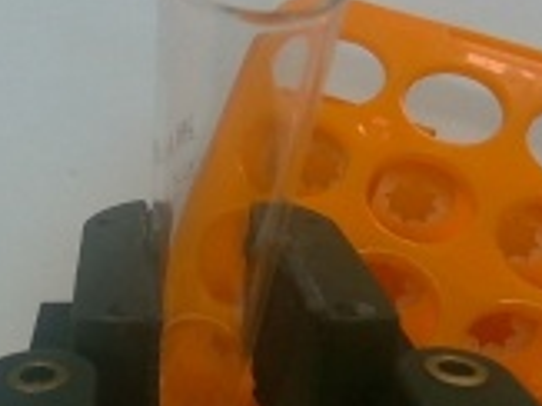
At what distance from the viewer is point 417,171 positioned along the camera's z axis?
0.453 ft

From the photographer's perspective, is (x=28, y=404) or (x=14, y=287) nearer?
(x=28, y=404)

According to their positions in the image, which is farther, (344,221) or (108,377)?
(344,221)

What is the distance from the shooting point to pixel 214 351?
0.089 metres

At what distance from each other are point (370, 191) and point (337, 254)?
45mm

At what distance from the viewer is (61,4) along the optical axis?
0.729ft

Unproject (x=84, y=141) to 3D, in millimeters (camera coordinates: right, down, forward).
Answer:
(-51, -17, 194)

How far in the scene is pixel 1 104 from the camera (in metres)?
0.199

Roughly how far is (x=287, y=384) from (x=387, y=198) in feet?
0.197

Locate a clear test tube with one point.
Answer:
(231, 124)

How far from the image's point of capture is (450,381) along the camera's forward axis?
0.074 metres

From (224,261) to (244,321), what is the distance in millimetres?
11

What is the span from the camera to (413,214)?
0.134m

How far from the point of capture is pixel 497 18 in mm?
230

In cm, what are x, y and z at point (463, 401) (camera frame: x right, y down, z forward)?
(1.8, 1.9, 7.1)

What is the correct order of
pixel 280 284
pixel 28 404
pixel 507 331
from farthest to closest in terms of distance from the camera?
pixel 507 331 → pixel 280 284 → pixel 28 404

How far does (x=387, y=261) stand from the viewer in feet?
0.413

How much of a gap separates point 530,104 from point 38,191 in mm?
115
